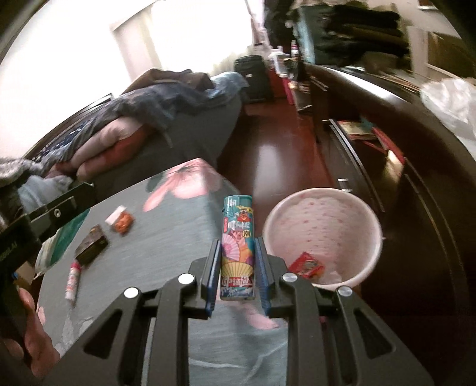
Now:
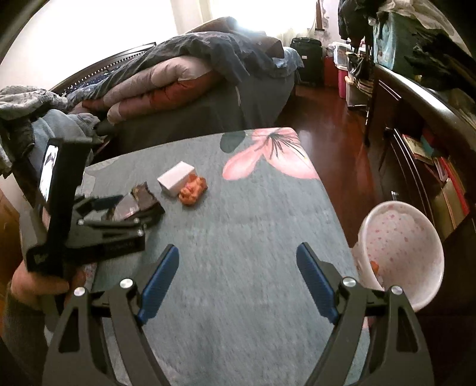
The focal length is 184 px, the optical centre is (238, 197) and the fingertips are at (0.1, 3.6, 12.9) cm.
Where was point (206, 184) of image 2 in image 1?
[133, 217]
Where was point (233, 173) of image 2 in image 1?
[150, 206]
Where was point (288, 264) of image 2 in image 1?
[169, 257]
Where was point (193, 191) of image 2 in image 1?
[123, 223]
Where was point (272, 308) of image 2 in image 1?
[158, 285]
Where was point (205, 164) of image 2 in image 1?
[135, 204]
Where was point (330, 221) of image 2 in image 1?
[203, 223]
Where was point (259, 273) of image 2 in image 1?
[154, 265]
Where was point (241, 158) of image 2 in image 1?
[157, 193]
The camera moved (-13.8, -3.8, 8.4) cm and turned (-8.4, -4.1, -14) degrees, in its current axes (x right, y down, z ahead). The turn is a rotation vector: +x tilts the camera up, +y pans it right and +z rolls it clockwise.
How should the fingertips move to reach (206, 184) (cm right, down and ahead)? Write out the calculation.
Match in image 1: (133, 217)
Lens distortion: too large to triangulate
Depth ≈ 23.2 cm
Right of the camera ≈ -4.2 cm
Down from the camera ≈ -1.6 cm
From the fingertips = (right, down, depth) - fingertips = (-4.2, -1.6, 23.2) - (0.1, 3.6, 12.9) = (-4.3, -5.2, 10.3) cm
Is that point where the fingertips would close? no
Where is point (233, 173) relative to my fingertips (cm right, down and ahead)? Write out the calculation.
Match in image 1: (150, 206)
Lens distortion: too large to triangulate
Depth ≈ 25.6 cm
Right of the camera = (x - centre x) * depth / focal length = (233 - 238) * 25.6 / 184 = -0.7 cm
Down from the camera = (y - centre y) * depth / focal length = (173 - 197) * 25.6 / 184 = -3.3 cm
From the fingertips = (right, down, depth) - fingertips = (-0.7, -3.3, 25.6) - (0.1, 3.6, 12.9) = (-0.8, -6.9, 12.7) cm
Is that point where the fingertips would close? no
